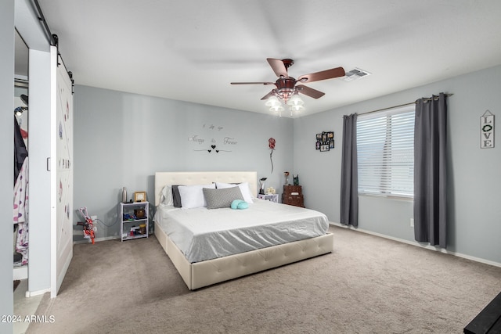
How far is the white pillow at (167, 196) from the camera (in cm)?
400.4
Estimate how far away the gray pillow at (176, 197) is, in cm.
384.9
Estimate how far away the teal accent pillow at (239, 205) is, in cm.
359.8
